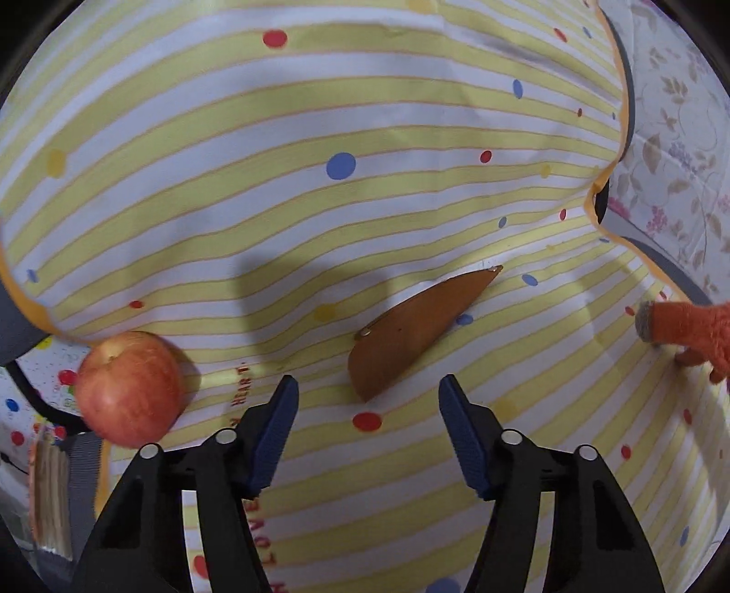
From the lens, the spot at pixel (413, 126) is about 118 millimetres away.
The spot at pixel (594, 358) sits 146 millimetres from the camera.
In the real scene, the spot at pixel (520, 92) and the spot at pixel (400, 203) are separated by 122 millimetres, point to point.
